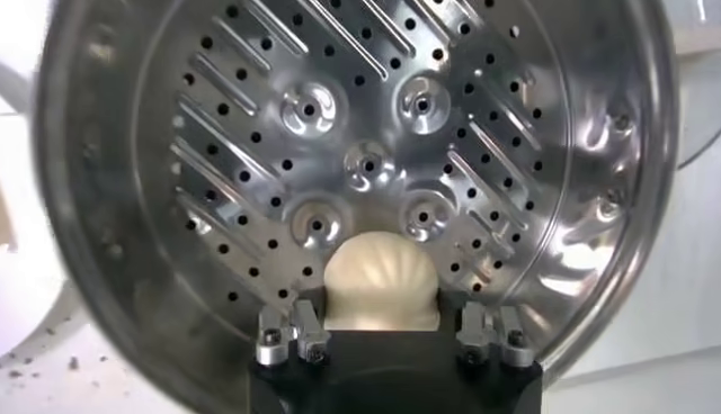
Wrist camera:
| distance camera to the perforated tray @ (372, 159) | 23.8 cm |
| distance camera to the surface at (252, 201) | 23.4 cm |
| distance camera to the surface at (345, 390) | 12.8 cm |
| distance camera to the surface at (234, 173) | 22.9 cm |
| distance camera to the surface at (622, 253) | 20.4 cm |
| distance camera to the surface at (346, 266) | 22.7 cm |
